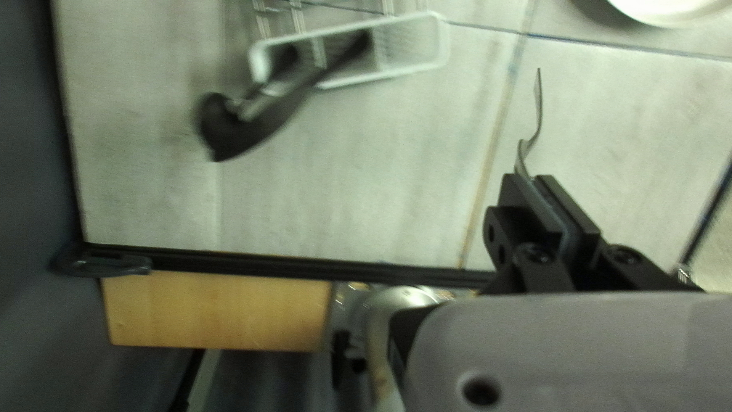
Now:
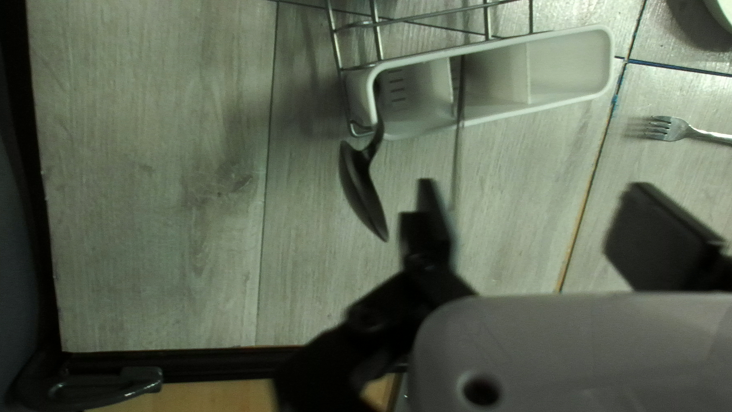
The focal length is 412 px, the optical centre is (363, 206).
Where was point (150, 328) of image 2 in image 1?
[144, 231]
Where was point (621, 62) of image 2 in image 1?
[517, 36]
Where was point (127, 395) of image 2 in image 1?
[127, 271]
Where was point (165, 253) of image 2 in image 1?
[151, 176]
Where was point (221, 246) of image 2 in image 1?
[190, 174]
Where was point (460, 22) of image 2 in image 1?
[367, 5]
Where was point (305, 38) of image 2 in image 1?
[243, 18]
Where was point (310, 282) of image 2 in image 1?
[259, 206]
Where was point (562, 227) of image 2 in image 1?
[470, 176]
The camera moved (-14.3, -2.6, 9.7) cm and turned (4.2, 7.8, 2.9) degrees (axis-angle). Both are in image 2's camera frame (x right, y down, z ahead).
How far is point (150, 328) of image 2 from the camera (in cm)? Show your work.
Match in image 1: (144, 231)
Lens distortion: small
Without the rotation = (144, 231) rotated by (-4.2, -7.8, -2.9) degrees = (66, 279)
Shift in x = 66 − 150 = -84 px
Pixels from centre = 66 − 363 = -297 px
Depth = (focal length × move right − pixels from centre × move ahead) / shift = (412 × (-14.3) − (-297) × 9.7) / (-84) = (-5891.6 − (-2880.9)) / (-84) = -3010.7 / (-84) = 35.8 cm
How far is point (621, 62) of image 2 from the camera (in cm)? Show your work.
Match in image 1: (517, 36)
Lens distortion: small
Without the rotation = (517, 36) rotated by (-4.2, -7.8, -2.9) degrees = (445, 70)
Shift in x = 445 − 621 = -176 px
Pixels from centre = 445 − 363 = 82 px
Depth = (focal length × move right − pixels from centre × move ahead) / shift = (412 × (-14.3) − 82 × 9.7) / (-176) = (-5891.6 − 795.4) / (-176) = -6687 / (-176) = 38.0 cm
